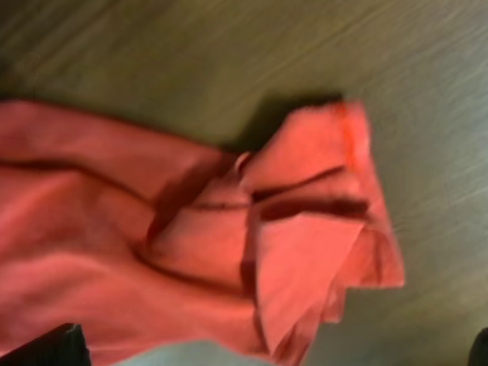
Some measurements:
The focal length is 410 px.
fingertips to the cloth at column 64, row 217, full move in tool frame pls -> Left 5.1 in, down 1.6 in, forward 5.7 in.
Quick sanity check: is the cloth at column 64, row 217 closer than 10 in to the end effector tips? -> Yes.
